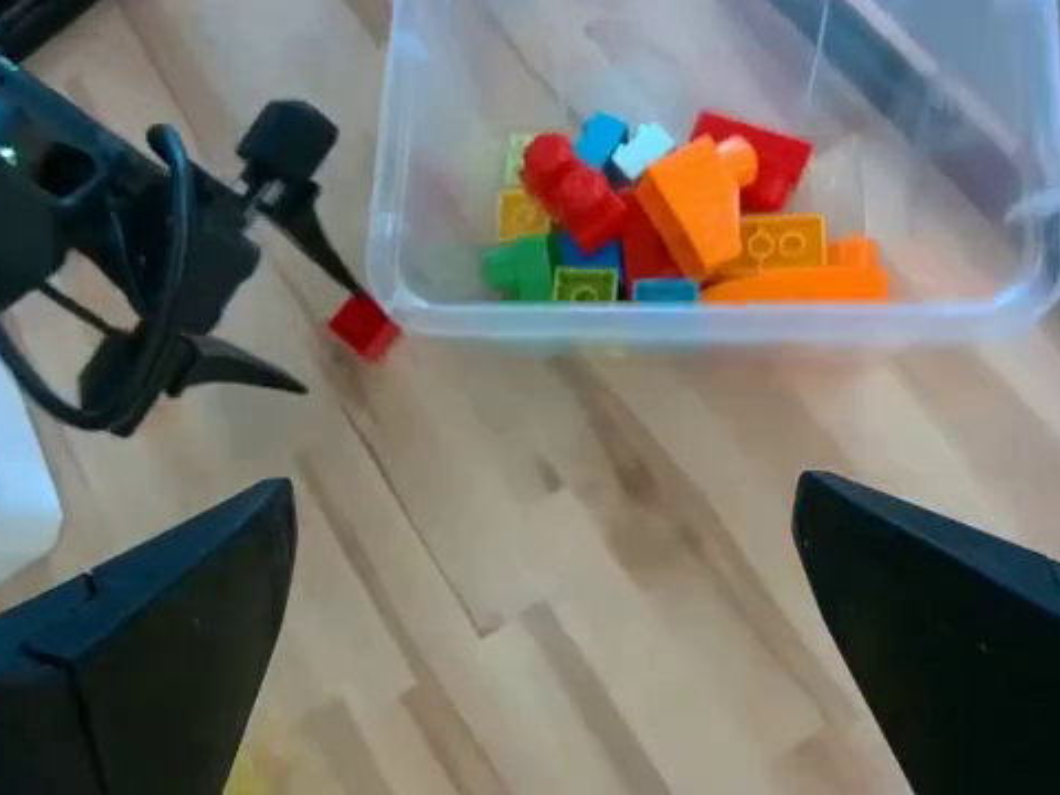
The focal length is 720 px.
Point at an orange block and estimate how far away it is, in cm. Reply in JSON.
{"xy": [687, 191], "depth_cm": 36.6}
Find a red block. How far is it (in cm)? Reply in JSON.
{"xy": [363, 327], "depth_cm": 43.0}
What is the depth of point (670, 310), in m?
0.265
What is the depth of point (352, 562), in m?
0.427
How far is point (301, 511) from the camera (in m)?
0.440
